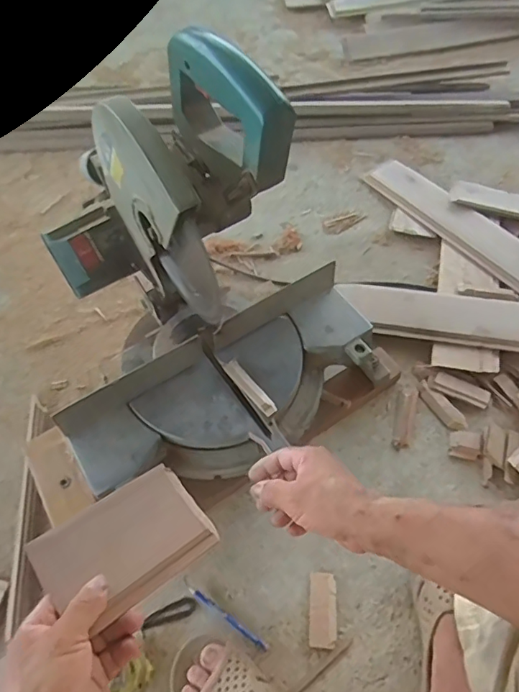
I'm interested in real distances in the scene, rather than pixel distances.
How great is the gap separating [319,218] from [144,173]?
591mm

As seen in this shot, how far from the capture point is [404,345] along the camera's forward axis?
84.2 centimetres

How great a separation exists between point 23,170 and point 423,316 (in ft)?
3.08

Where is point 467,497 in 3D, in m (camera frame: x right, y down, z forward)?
(0.296, 0.215, 0.720)

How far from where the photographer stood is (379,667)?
2.019 feet

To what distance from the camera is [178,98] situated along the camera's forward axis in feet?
1.78

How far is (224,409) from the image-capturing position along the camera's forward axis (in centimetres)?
68.7

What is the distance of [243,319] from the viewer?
72.7cm

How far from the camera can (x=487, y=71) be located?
4.112ft

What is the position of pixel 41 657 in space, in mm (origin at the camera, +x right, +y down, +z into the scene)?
(-156, 222, 363)

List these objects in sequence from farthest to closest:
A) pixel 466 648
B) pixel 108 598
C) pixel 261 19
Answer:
pixel 261 19, pixel 466 648, pixel 108 598

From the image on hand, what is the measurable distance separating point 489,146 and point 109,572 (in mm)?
1146

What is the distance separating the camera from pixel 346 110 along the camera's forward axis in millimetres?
1205

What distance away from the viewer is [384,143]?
1.16 metres

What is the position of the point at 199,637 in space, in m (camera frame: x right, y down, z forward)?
(-0.073, 0.356, 0.620)

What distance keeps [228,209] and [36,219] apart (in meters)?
0.66

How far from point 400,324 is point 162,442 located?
0.46 metres

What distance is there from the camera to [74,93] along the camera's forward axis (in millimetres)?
1257

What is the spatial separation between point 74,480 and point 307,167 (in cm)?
82.9

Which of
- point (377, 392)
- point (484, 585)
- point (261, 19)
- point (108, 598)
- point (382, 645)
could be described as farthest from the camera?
point (261, 19)

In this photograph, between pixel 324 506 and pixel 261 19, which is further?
pixel 261 19

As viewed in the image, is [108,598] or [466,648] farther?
[466,648]

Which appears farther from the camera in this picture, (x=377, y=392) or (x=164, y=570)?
(x=377, y=392)
